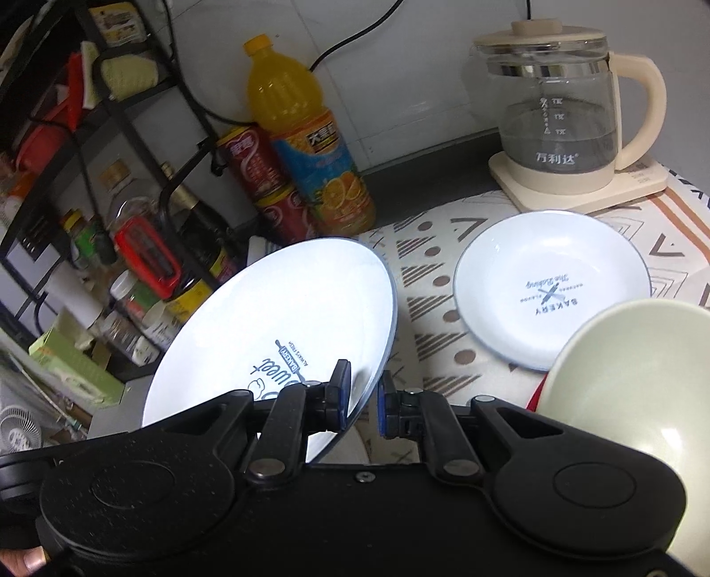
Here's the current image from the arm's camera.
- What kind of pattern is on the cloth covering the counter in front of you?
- It has brown geometric shapes such as striped triangles and dots on a pale background.
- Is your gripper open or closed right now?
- My gripper is nearly closed, with its jaws pinching the rim of a white plate.
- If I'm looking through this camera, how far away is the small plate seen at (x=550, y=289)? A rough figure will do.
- 266 mm
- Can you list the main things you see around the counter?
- Plates, a bowl, a glass kettle, an orange drink bottle, red cans, and a rack of bottles and jars.
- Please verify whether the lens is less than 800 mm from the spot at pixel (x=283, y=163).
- yep
